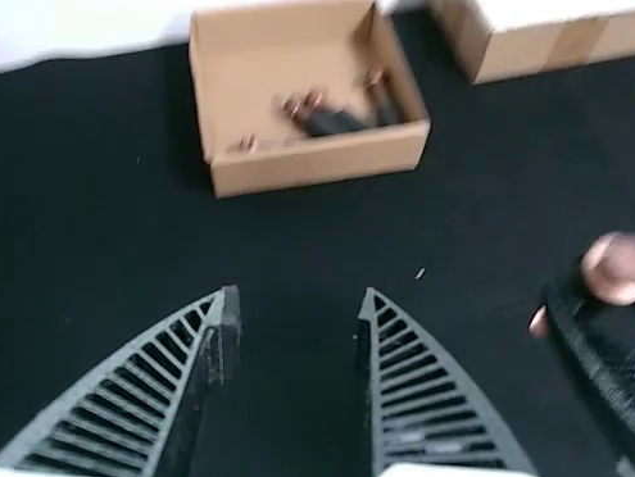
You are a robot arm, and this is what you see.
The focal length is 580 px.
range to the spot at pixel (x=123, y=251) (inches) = 15.6
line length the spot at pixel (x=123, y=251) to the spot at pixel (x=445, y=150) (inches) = 9.7
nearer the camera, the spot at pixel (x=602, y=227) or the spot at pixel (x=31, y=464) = spot at pixel (x=31, y=464)
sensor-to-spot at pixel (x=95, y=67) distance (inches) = 19.6
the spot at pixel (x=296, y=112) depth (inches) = 17.4
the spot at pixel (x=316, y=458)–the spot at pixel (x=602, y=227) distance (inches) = 9.5
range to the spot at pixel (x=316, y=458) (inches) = 12.6
